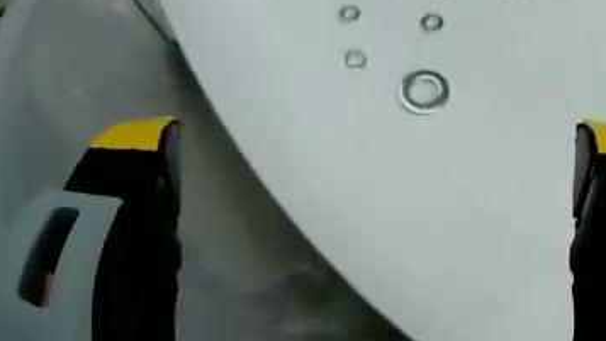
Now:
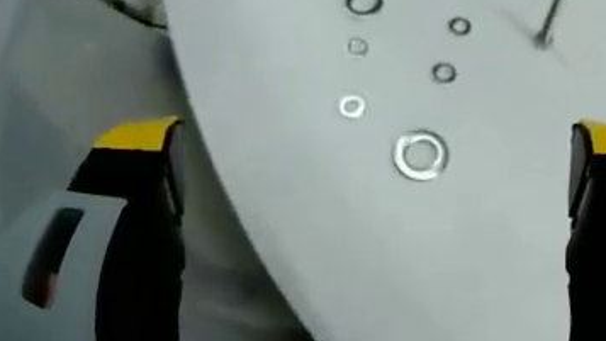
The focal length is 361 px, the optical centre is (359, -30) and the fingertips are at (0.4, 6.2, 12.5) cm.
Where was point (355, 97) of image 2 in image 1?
[355, 52]
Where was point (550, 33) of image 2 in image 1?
out of view
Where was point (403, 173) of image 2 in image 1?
[409, 109]
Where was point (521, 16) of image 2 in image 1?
out of view
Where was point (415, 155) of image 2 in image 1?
[417, 92]
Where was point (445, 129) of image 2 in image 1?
[441, 68]
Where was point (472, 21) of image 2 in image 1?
out of view
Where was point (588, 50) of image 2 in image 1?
out of view
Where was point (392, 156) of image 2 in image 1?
[397, 96]
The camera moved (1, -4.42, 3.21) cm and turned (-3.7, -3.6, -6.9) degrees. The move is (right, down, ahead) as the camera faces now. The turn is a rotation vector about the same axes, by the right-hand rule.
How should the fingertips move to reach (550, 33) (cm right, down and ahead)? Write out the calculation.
In image 1: out of view, so can't triangulate
Depth: about 24.6 cm
Right of the camera: about 14.6 cm
Down from the camera: about 4.8 cm
Offset = (right, down, depth) - fingertips = (14.6, 4.8, 24.6) - (0.4, 6.2, 12.5) = (14.2, -1.4, 12.1) cm
Between the fingers? no
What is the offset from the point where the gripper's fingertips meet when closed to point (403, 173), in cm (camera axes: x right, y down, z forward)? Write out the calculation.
In image 1: (409, 109)
Lens distortion: too large to triangulate
Depth: about 20.2 cm
Right of the camera: about 2.8 cm
Down from the camera: about 12.9 cm
Offset = (right, down, depth) - fingertips = (2.8, 12.9, 20.2) - (0.4, 6.2, 12.5) = (2.4, 6.7, 7.7) cm
Between the fingers? no
